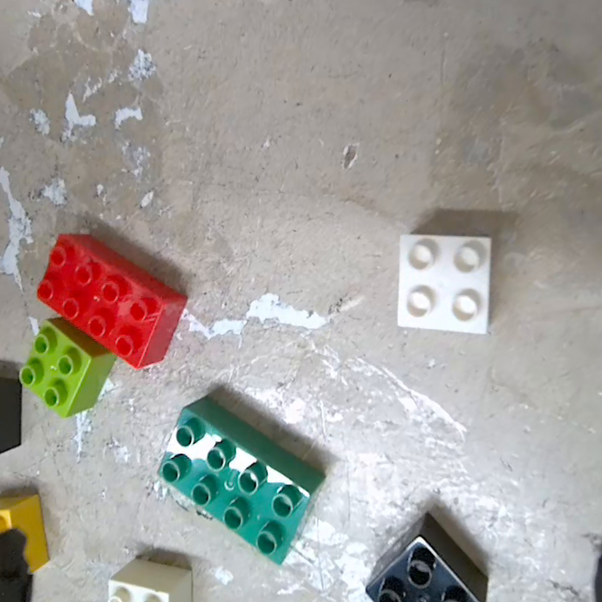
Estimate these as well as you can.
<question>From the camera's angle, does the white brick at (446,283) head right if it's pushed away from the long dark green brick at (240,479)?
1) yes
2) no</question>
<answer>1</answer>
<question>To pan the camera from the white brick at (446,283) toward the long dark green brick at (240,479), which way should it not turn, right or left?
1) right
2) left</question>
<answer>1</answer>
